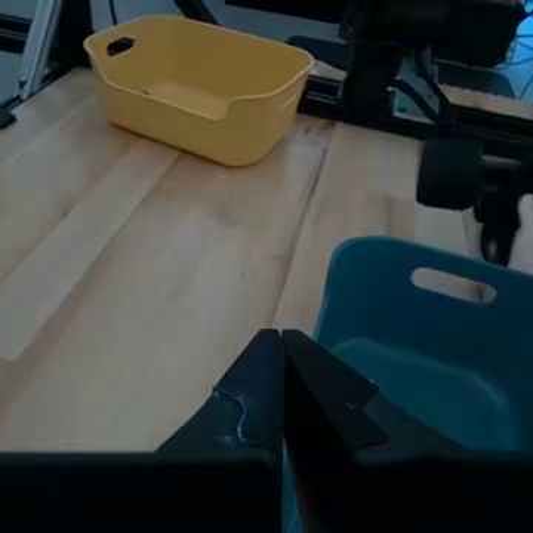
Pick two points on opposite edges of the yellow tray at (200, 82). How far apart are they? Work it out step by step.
True span ≈ 21.4 cm
Edges: (84, 47), (294, 117)
Span in the image = √((294 − 84)² + (117 − 47)²) = 221 px
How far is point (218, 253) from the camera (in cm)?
37.1
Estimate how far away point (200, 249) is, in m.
0.373
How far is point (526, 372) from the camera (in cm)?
27.7
